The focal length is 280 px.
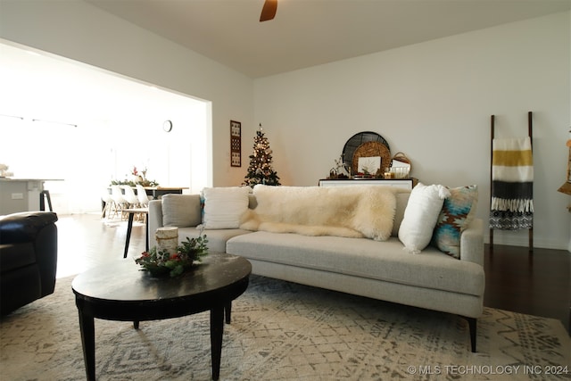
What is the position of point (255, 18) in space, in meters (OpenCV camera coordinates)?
(-0.40, -2.31, 3.82)

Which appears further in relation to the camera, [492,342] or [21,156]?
[21,156]

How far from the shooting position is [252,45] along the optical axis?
4621 mm

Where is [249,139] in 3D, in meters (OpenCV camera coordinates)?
(-0.76, -1.07, 6.00)

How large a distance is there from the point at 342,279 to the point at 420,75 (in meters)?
4.00

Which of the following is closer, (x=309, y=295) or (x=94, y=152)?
(x=309, y=295)

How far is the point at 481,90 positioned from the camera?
4090mm

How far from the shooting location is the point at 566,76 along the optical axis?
12.0ft

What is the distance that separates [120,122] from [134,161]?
1382 millimetres

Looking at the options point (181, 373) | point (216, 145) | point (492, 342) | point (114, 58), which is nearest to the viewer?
point (181, 373)

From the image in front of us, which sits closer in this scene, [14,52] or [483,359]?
[483,359]

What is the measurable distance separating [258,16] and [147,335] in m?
3.84

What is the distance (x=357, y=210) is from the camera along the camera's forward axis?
2342 mm

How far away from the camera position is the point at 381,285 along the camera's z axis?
1.73 m

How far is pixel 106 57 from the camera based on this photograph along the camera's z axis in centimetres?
362

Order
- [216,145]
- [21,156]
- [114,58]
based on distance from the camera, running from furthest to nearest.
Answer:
[21,156]
[216,145]
[114,58]

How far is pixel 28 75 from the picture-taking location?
5195 mm

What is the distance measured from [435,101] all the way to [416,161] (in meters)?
0.95

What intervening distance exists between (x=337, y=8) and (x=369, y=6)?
40 cm

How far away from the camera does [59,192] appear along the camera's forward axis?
829 centimetres

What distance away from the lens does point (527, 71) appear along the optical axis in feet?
12.6

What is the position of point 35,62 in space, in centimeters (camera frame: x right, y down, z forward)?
(-406, -209, 462)

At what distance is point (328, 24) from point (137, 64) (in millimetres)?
2733
